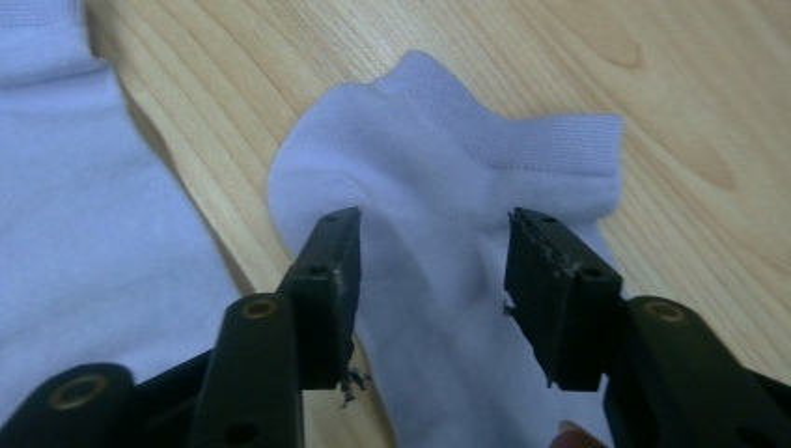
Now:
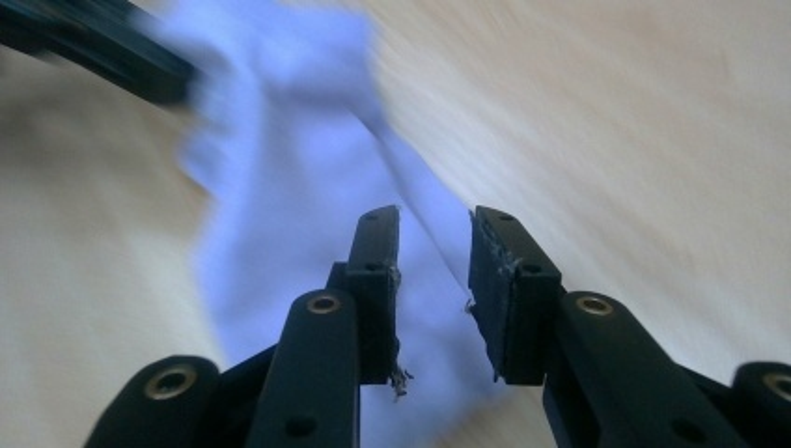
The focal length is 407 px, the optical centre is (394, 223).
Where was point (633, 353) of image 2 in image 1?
on the gripper
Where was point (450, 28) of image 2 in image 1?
out of view
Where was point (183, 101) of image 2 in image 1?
moved
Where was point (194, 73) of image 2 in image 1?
moved
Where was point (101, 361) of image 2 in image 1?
out of view
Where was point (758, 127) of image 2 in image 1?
[642, 158]
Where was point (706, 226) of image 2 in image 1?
hidden
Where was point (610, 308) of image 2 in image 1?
on the gripper
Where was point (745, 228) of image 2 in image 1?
hidden
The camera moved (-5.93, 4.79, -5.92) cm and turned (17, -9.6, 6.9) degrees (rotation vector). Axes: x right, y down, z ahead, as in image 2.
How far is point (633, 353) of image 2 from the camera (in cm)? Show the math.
In image 1: it moves with the camera, so can't triangulate
Estimated depth ≈ 5.8 cm
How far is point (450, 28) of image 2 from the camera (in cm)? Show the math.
In image 1: out of view, so can't triangulate
Estimated depth ≈ 21.9 cm
